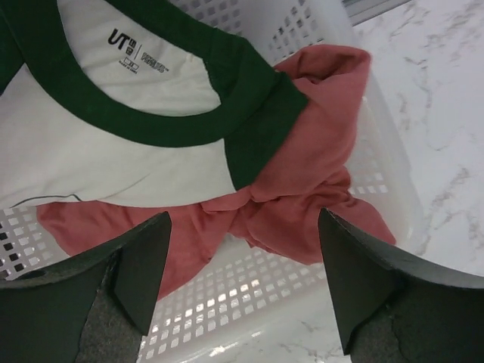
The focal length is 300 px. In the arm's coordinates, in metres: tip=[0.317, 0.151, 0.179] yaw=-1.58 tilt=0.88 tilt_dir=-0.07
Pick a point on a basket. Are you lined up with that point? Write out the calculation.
Basket: at (249, 287)
Where the gripper would land if lowered vertically: (234, 204)
Gap right in the picture ≈ 0.012 m
Gap up in the picture ≈ -0.070 m
Picture right, in the arm's axes = (cos(yaw), sin(yaw)) = (cos(-1.58), sin(-1.58)) = (-0.009, -1.000)
Picture up, in the arm's axes = (-sin(yaw), cos(yaw)) = (1.000, -0.009)
Move = gap right × picture right + gap up × picture up = 0.012 × (-0.009, -1.000) + (-0.070) × (1.000, -0.009) = (-0.070, -0.011) m
New position = tip + move = (0.317, 0.151) + (-0.070, -0.011) = (0.247, 0.140) m
Length of the move = √((-0.070)² + (-0.011)²) = 0.071 m
Lined up (within 0.02 m)? 0.071 ≥ 0.02, so no
